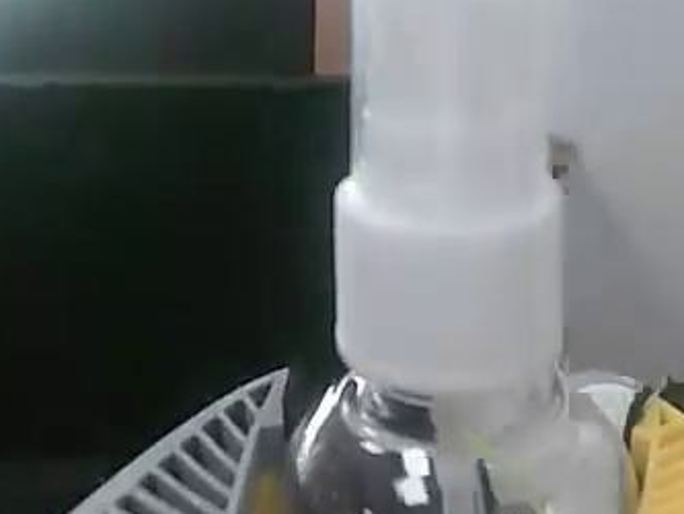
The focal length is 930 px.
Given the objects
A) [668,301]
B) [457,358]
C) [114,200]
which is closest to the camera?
[457,358]

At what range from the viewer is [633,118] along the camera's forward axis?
5.766ft

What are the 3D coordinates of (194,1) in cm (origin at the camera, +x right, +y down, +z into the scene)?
(-11.3, -19.7, 72.3)

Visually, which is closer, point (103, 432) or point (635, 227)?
point (103, 432)

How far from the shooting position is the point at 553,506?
0.10m

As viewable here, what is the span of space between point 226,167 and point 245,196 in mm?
23

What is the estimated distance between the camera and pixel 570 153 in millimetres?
2074

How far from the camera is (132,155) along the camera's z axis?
0.58 metres

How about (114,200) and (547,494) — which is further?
(114,200)

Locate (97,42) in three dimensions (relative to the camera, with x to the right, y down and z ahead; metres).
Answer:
(-0.184, -0.162, 0.715)

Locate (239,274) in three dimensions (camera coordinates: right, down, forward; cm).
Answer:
(-6.8, 1.1, 62.5)

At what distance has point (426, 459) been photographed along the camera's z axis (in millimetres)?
103

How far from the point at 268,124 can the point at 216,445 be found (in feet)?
1.62

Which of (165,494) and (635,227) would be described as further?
(635,227)

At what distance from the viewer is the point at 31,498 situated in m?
0.42

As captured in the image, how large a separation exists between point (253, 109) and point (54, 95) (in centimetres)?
11.5

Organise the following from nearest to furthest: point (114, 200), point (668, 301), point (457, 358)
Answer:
point (457, 358) → point (114, 200) → point (668, 301)

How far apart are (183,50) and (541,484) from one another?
2.179ft

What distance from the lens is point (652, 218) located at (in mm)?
1729

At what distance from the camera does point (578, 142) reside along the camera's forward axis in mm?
2025

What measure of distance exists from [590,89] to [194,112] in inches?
60.27

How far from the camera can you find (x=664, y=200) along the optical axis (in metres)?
1.69
